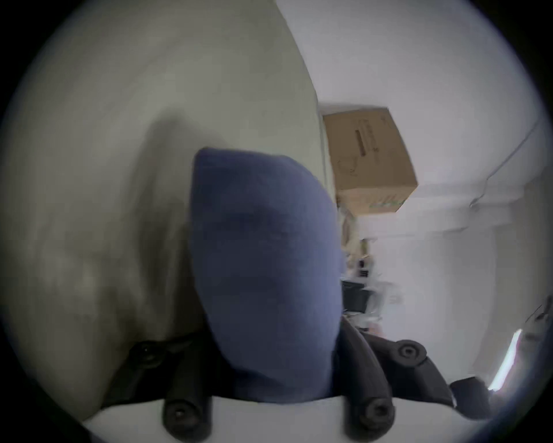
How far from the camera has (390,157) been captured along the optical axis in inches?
29.04

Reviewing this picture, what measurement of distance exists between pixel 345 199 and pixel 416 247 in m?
2.679

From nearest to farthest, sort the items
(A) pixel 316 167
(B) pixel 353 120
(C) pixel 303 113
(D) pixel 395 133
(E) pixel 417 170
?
1. (C) pixel 303 113
2. (A) pixel 316 167
3. (D) pixel 395 133
4. (B) pixel 353 120
5. (E) pixel 417 170

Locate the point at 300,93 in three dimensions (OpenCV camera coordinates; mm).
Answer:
(52, -284, 286)

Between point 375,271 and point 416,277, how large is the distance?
319.3 cm

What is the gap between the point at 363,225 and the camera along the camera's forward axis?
9.192 feet

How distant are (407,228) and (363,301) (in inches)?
128.64

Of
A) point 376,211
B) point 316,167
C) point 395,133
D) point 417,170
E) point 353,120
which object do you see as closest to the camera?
point 316,167

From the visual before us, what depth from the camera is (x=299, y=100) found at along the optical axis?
266 millimetres

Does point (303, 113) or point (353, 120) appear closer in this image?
point (303, 113)

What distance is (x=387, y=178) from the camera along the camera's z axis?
727 millimetres

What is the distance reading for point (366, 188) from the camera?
0.764 m

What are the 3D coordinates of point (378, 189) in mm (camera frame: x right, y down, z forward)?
(538, -173, 748)

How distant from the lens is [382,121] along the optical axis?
0.790 meters

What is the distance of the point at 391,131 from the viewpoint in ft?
2.480

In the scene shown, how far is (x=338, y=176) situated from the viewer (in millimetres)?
837

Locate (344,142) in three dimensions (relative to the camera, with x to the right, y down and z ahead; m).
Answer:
(0.413, -0.487, 0.865)

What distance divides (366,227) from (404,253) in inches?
35.97

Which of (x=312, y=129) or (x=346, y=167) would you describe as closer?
(x=312, y=129)

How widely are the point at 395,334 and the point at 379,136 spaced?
9.768 ft

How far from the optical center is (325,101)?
83.9cm

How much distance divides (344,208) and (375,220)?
7.928 ft

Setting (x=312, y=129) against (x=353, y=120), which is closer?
(x=312, y=129)
